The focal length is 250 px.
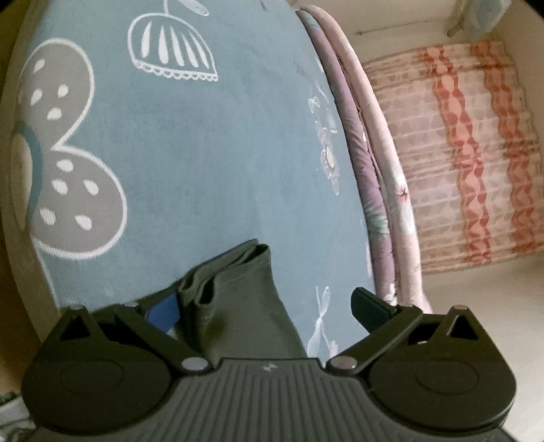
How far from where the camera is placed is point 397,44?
176.2 centimetres

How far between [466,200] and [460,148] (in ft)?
1.68

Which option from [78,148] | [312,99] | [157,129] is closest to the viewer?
[78,148]

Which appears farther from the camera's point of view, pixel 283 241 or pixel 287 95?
pixel 287 95

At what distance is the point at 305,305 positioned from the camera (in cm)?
29.3

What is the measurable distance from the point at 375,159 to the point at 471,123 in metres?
1.85

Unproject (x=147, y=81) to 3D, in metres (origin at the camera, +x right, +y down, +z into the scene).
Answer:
(-0.082, -0.101, 0.135)

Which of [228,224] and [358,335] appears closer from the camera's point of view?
[228,224]

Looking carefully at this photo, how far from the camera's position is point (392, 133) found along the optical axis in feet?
6.90

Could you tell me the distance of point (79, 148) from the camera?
0.310 ft

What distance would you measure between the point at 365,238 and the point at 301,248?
64.5 cm

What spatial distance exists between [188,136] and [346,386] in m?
0.17

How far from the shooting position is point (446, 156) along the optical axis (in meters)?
1.92

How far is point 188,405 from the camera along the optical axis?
1.73 inches

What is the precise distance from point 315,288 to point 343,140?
664 millimetres

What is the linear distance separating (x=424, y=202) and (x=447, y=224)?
343 millimetres

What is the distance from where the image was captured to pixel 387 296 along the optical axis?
996mm

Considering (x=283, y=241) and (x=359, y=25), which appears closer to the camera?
(x=283, y=241)

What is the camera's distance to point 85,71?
0.09m

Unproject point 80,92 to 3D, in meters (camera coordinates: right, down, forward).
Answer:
(-0.101, -0.074, 0.092)

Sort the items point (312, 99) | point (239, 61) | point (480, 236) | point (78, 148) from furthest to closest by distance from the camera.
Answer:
point (480, 236) → point (312, 99) → point (239, 61) → point (78, 148)

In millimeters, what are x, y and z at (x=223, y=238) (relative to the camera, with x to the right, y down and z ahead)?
(-33, 6, 186)

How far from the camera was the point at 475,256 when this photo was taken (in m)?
1.99
